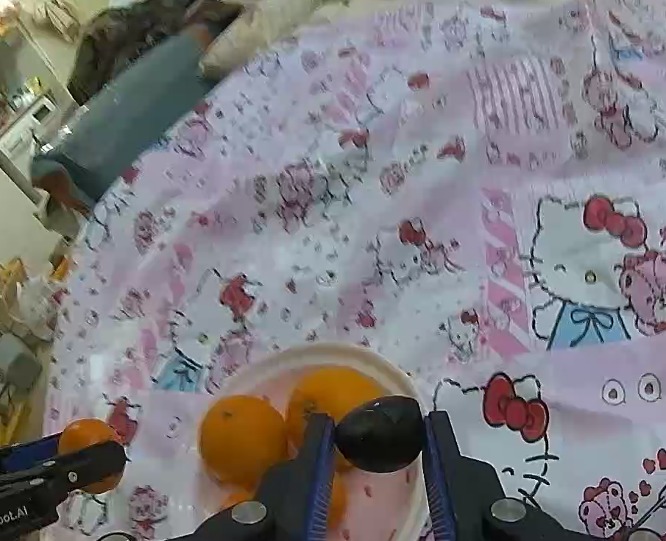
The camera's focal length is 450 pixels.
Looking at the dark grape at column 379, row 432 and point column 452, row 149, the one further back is point column 452, row 149.
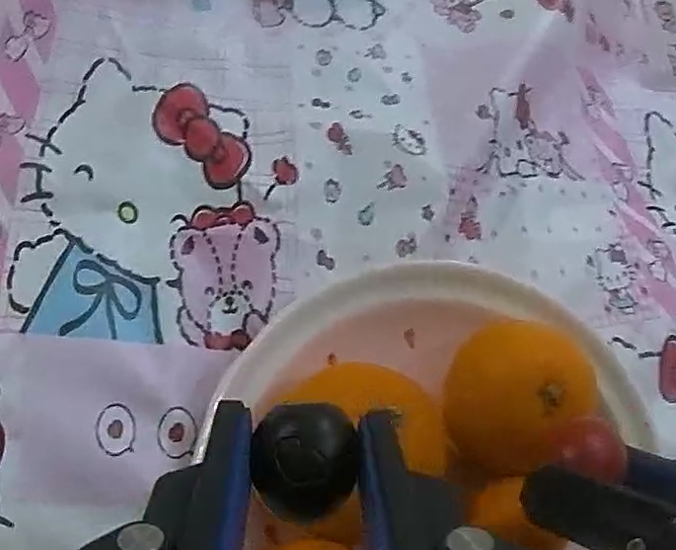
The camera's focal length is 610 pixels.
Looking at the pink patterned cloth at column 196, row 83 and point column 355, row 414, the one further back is the pink patterned cloth at column 196, row 83.
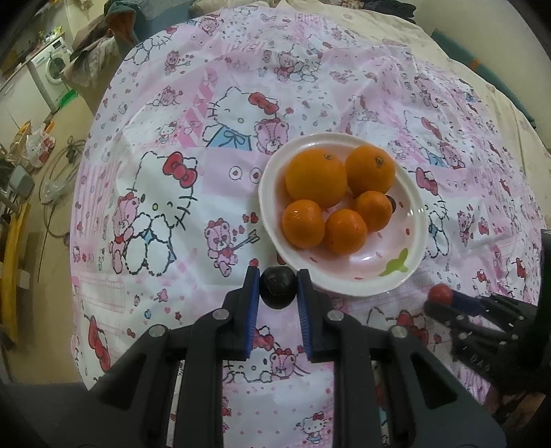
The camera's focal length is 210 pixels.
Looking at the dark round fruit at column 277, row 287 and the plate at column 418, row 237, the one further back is the plate.
